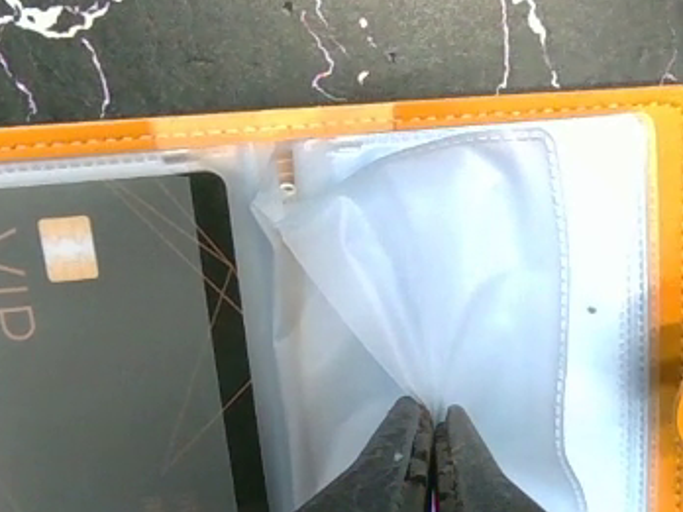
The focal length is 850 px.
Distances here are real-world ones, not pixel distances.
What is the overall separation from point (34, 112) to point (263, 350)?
5.9 centimetres

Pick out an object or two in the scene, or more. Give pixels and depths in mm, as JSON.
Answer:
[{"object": "dark VIP credit card", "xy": [69, 373], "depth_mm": 167}, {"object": "orange card holder", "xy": [256, 128], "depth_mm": 159}]

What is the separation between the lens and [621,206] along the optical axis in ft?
0.523

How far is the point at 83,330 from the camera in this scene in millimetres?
166

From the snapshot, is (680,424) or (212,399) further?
(212,399)

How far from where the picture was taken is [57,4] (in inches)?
6.10

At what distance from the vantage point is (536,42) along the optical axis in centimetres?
15.6

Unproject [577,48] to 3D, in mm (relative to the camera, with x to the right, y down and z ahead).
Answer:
(44, -39, 156)

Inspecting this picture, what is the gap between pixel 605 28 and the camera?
0.511 feet

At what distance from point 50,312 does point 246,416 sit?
1.62 inches

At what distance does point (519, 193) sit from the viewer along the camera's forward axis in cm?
15.6

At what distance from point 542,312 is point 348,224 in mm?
41

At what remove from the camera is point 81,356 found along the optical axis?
0.547 ft

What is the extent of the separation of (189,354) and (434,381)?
0.155ft

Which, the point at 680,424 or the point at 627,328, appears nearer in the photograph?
the point at 680,424

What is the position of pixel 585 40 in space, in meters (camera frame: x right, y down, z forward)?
(0.046, -0.040, 0.156)

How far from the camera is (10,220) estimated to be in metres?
0.162
